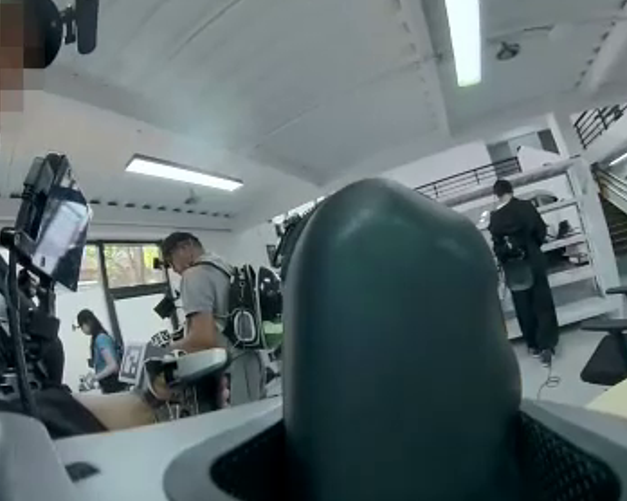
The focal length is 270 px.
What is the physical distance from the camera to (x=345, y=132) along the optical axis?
3.001 m

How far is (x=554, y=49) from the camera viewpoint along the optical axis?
5.220ft

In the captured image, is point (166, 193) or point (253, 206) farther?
point (253, 206)

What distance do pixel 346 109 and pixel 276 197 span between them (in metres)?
2.026

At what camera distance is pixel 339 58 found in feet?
6.293

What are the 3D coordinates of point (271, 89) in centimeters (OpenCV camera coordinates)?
(-40.5, -130.3, 216.6)

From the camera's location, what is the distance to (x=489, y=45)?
170.5 centimetres

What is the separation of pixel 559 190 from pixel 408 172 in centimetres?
623.2

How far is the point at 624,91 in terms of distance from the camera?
1.691 m

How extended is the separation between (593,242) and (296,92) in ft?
11.340

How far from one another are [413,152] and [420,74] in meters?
1.372

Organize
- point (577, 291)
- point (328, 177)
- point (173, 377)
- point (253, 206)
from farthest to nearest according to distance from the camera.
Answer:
point (253, 206)
point (328, 177)
point (577, 291)
point (173, 377)

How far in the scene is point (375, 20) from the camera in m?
1.569

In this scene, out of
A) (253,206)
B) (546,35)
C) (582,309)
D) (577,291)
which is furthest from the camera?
(253,206)

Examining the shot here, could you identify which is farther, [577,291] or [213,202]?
[213,202]

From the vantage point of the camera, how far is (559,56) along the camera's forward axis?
1661 millimetres

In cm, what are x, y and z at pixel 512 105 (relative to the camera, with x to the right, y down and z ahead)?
(233.5, -193.2, 259.3)

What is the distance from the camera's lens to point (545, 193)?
2.264 meters

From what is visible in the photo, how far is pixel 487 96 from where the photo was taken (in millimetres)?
2437

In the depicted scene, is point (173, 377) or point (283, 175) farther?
point (283, 175)

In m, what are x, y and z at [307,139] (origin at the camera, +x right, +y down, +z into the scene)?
(-0.110, -1.218, 3.009)

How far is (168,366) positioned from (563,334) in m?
3.316

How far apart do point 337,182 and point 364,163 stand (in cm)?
50.0
